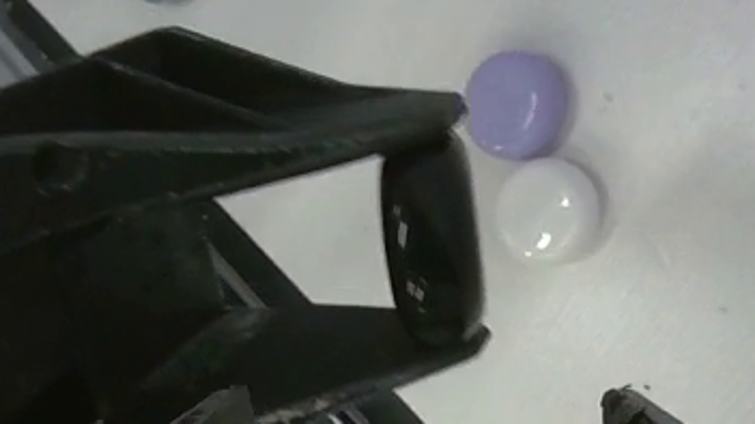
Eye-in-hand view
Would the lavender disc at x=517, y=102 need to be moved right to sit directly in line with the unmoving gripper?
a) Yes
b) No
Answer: b) No
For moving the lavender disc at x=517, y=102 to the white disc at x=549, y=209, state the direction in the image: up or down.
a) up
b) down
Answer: b) down
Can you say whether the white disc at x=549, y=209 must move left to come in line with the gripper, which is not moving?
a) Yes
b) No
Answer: a) Yes
